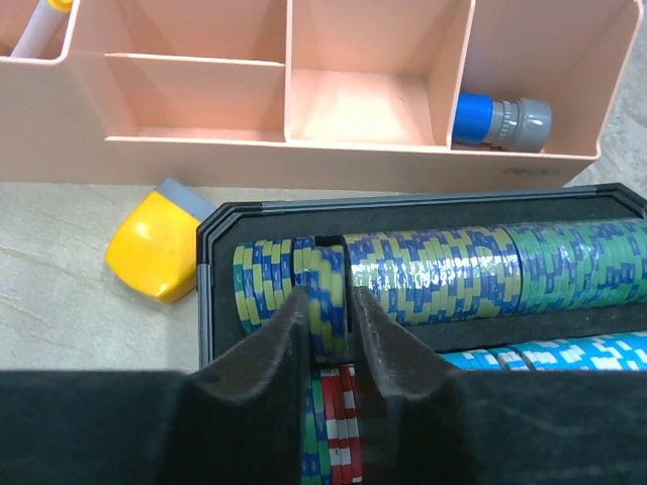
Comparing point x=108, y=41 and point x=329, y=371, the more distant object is point x=108, y=41.
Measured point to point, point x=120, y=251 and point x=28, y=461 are 18.6 centimeters apart.
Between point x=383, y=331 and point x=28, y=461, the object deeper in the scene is point x=383, y=331.
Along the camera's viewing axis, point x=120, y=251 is 20.2 centimeters out.
